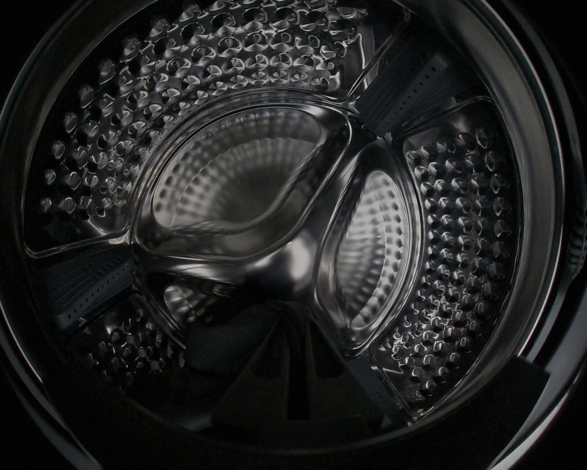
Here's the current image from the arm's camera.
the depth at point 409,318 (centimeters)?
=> 22.7 cm
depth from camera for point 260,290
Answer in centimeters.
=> 18.5 cm
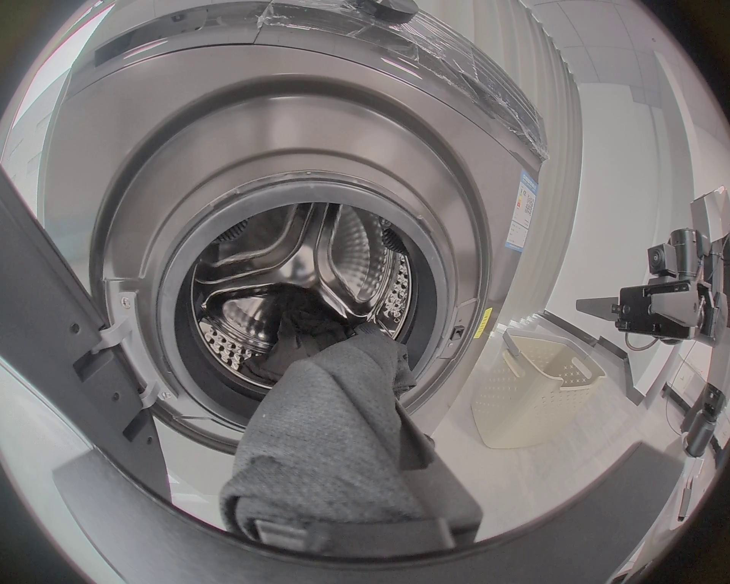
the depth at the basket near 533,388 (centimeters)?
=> 38.0 cm
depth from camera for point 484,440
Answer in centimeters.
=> 49.7 cm
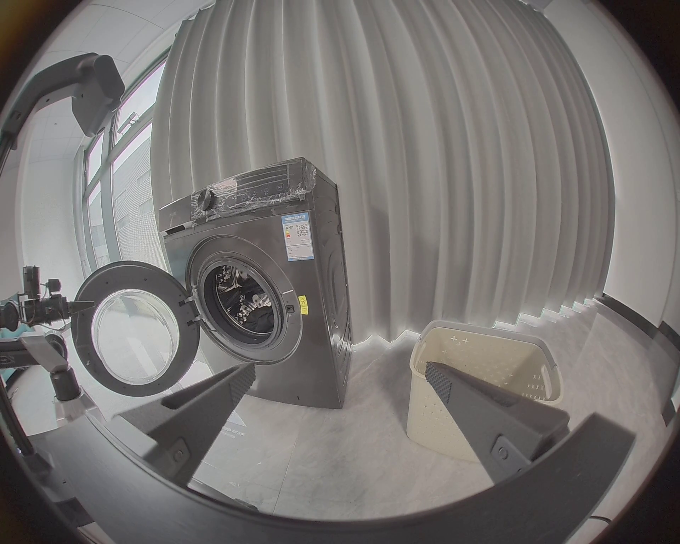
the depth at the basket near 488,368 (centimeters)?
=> 44.3 cm
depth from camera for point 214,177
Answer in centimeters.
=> 81.5 cm
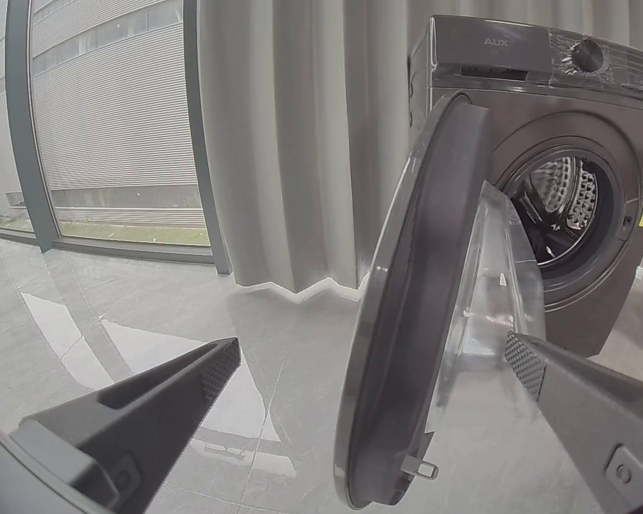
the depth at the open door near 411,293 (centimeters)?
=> 14.5 cm
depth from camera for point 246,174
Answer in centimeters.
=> 92.8 cm
